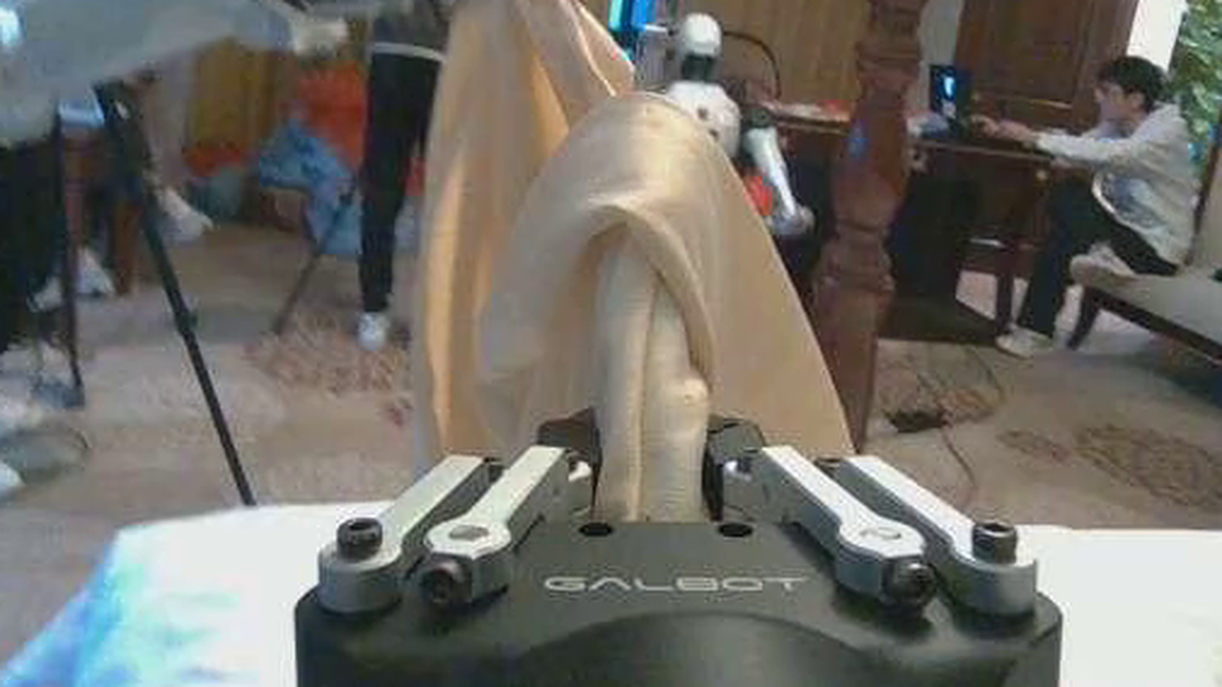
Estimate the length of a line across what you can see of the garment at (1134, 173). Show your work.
Real span ≈ 41.8 cm
Edge pixels: (1104, 207), (1182, 122)
Span in the image = √((1182 − 1104)² + (207 − 122)²) = 115 px
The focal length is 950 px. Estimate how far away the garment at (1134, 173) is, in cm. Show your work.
Depth = focal length × real span ÷ span in the image = 950 × 41.8 ÷ 115 = 345.3 cm
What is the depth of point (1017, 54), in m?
4.859
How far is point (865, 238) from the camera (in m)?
1.036
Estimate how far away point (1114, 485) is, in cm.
265.5
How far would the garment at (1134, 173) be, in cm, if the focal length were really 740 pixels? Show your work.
Depth = focal length × real span ÷ span in the image = 740 × 41.8 ÷ 115 = 269.0 cm
